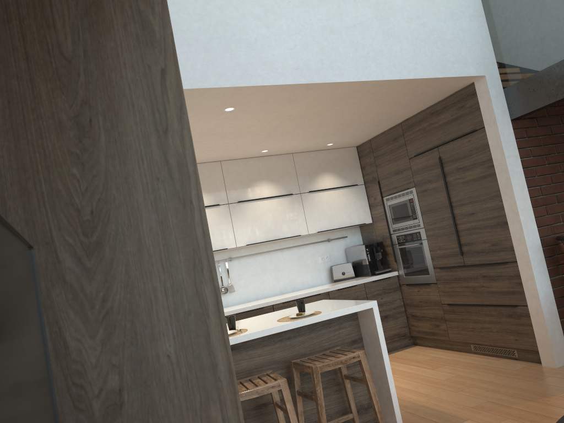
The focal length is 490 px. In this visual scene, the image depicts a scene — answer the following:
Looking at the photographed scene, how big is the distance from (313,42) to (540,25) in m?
1.79

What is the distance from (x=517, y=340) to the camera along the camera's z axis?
4.12m

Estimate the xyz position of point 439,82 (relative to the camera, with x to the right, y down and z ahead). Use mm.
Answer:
(1282, -1050, 3969)

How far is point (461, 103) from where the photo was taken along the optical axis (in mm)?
4304

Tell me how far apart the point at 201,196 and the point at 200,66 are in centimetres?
272

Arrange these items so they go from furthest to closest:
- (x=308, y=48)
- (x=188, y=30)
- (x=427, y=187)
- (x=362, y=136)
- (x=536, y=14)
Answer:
(x=362, y=136) > (x=427, y=187) > (x=536, y=14) > (x=308, y=48) > (x=188, y=30)

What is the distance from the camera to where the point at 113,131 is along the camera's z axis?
1.81ft

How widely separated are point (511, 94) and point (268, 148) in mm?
2343

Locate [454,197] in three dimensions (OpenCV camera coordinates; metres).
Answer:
(1.61, -0.13, 4.56)

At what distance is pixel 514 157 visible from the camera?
400 cm

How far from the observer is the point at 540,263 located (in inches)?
154

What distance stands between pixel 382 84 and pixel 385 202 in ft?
6.76

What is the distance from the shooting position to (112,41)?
0.57 meters

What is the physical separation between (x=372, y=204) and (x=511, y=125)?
203cm

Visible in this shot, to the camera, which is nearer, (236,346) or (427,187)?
(236,346)

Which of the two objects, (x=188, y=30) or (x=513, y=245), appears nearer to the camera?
(x=188, y=30)

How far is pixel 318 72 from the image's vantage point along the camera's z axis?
342 centimetres

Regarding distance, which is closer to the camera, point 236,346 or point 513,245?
point 236,346

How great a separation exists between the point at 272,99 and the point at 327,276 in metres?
2.85

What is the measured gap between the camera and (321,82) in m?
3.42

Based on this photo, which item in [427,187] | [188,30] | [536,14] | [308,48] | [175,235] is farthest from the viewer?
[427,187]

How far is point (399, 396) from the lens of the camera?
3.88m

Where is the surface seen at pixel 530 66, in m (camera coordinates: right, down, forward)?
(1.96, -1.15, 3.87)
